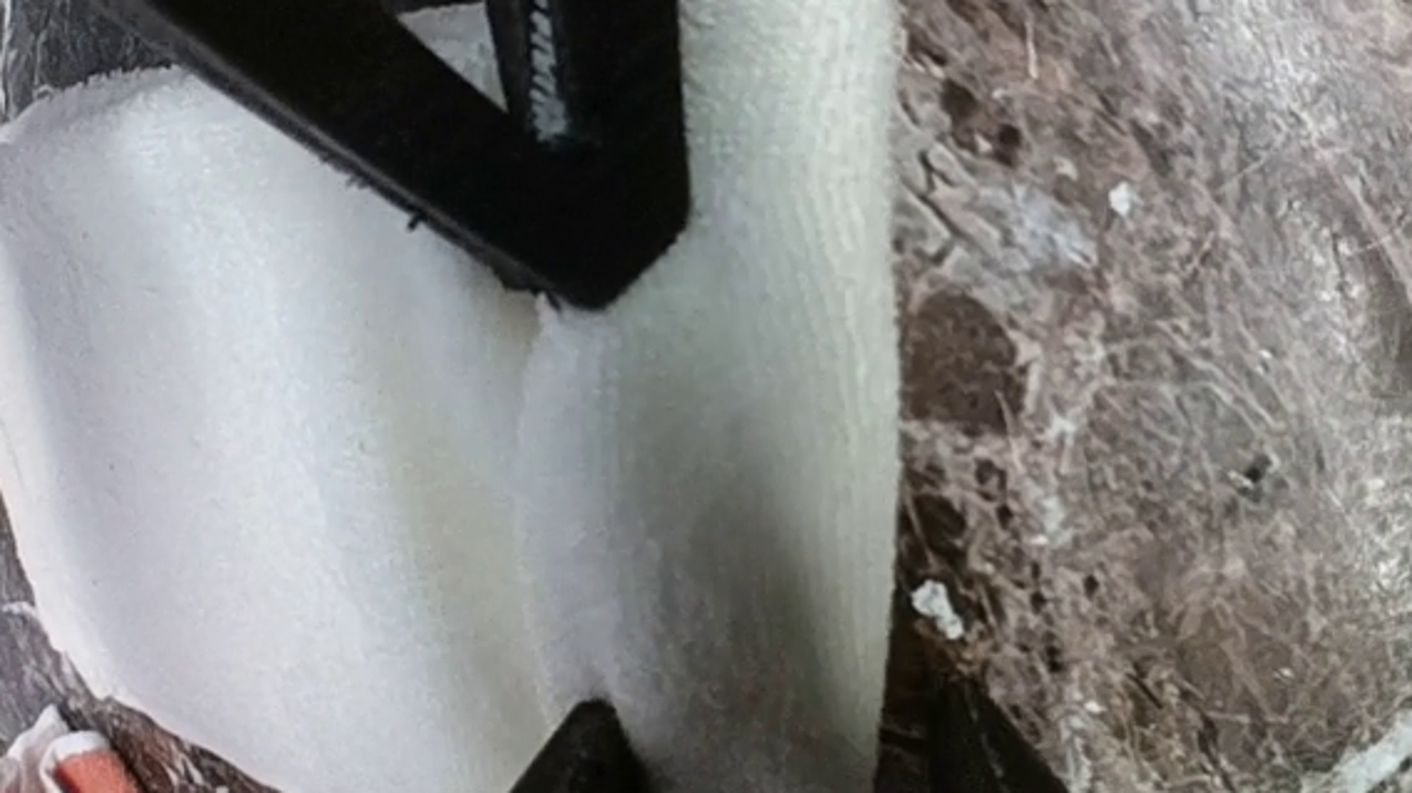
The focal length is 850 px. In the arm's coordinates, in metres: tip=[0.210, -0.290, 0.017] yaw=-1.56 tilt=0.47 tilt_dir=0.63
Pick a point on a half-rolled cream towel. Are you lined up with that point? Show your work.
Half-rolled cream towel: at (356, 510)
Spot straight below the gripper: (785, 735)
Gap right in the image ~ -0.060 m
Gap up in the image ~ 0.024 m
Image right, in the arm's axes = (cos(yaw), sin(yaw)) = (cos(-1.56), sin(-1.56)) = (0.011, -1.000)
Image up, in the arm's axes = (-sin(yaw), cos(yaw)) = (1.000, 0.011)
Move = gap right * image right + gap up * image up = -0.060 * (0.011, -1.000) + 0.024 * (1.000, 0.011) = (0.023, 0.060) m
Goal = tip + move = (0.210, -0.290) + (0.023, 0.060) = (0.233, -0.230) m
Distance to move = sqrt(0.023**2 + 0.060**2) = 0.064 m
Lined up (within 0.02 m)? 0.064 >= 0.02, so no
